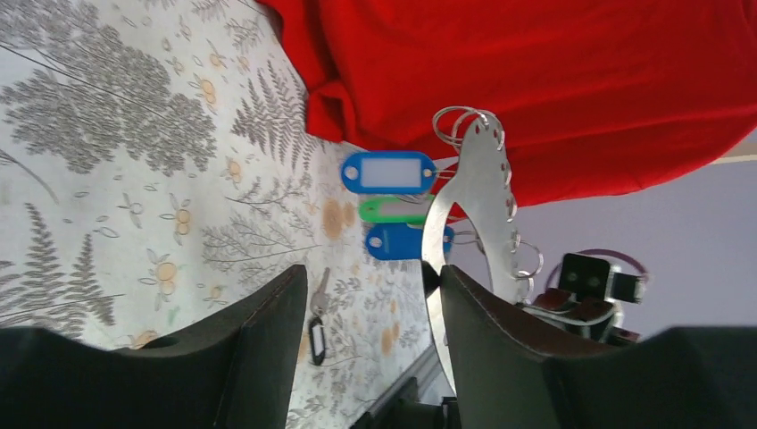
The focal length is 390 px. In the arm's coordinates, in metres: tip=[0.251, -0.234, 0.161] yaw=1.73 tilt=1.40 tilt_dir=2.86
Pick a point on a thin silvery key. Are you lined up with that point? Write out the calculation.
Thin silvery key: at (319, 299)
Where the gripper would land if lowered straight down: (117, 276)
Offset right in the image ≈ 0.209 m
Offset up in the image ≈ -0.007 m
Image right, in the arm's axes = (cos(yaw), sin(yaw)) = (cos(1.73), sin(1.73)) = (-0.159, 0.987)
Image up, in the arm's axes = (-sin(yaw), cos(yaw)) = (-0.987, -0.159)
Move = offset right · image right + offset up · image up = 0.209 · (-0.159, 0.987) + (-0.007) · (-0.987, -0.159) = (-0.026, 0.207) m
Target = tip + move = (0.251, -0.234) + (-0.026, 0.207) = (0.225, -0.027) m
Distance to move = √((-0.026)² + 0.207²) = 0.209 m
Lined up (within 0.02 m)? 0.209 ≥ 0.02, so no
